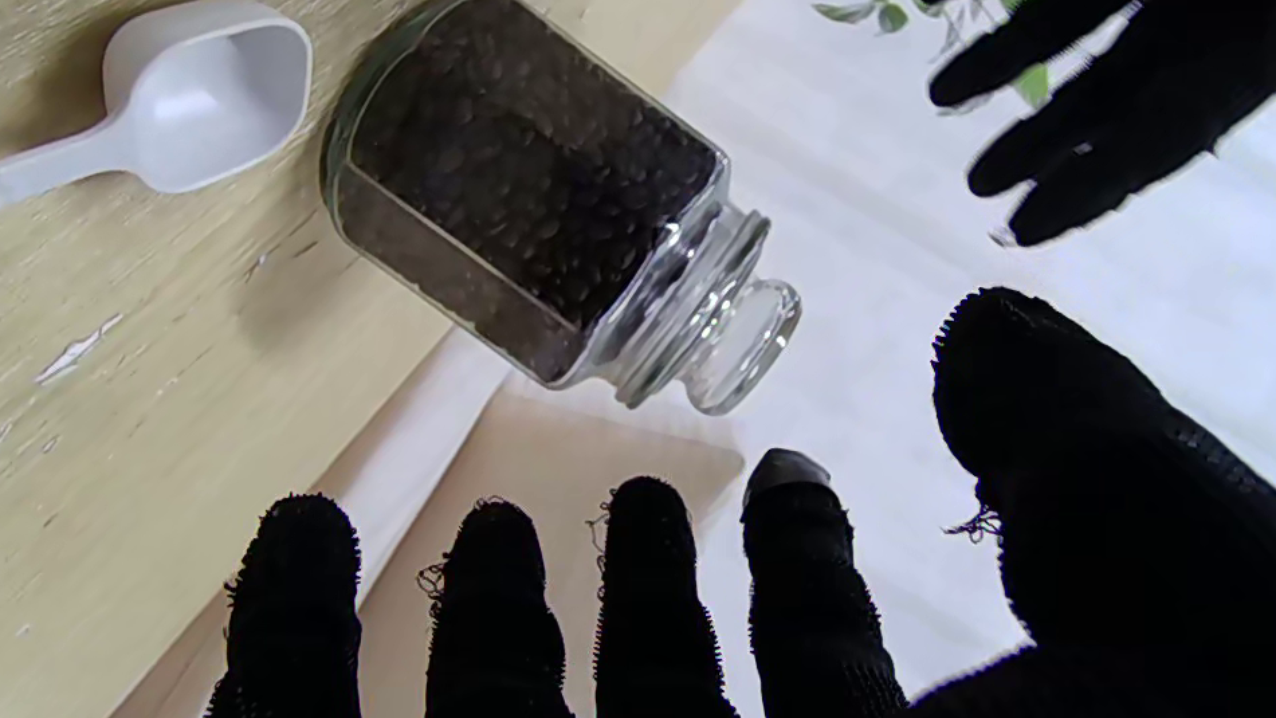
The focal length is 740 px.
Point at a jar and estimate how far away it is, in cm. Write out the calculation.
Location: (525, 179)
Endpoints: (355, 65), (770, 368)
Size in the image = √((770 - 355)² + (368 - 65)²) = 514 px
Physical size ≈ 18.3 cm
Depth = focal length · physical size / size in the image = 740 · 18.3 / 514 = 26.3 cm
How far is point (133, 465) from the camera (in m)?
0.281
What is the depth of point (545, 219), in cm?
24.6
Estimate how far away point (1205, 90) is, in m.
0.205
